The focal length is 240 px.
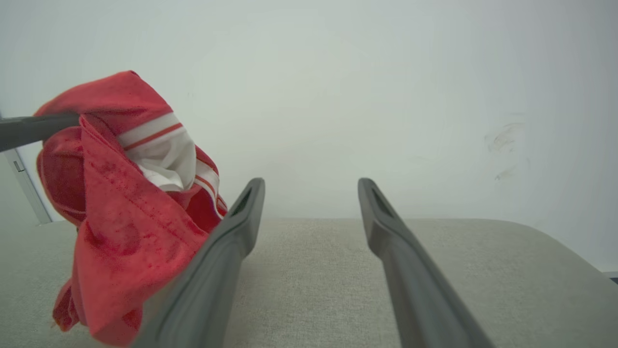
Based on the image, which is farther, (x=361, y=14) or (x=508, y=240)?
(x=361, y=14)

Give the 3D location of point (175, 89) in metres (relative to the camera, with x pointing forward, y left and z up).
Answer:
(0.571, 0.324, 0.204)

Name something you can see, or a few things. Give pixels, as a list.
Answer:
- garment [120,217]

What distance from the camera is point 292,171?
1.990ft

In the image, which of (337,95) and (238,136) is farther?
(238,136)

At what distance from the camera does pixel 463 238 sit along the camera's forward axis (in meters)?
0.37

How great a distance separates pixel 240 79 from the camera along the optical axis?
21.54 inches

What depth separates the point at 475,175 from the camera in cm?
56.0

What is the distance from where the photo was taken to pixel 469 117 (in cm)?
52.1

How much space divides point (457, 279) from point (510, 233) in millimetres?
177

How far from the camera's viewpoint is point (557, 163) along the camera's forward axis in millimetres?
531

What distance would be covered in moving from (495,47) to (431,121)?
0.624 feet

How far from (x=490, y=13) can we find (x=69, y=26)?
0.97 meters

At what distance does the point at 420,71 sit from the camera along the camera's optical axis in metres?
0.50

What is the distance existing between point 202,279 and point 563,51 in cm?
74.8

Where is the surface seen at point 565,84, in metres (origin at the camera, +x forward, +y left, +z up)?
(0.478, -0.562, 0.190)

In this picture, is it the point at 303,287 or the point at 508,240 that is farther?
the point at 508,240

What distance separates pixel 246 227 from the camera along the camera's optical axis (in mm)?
84
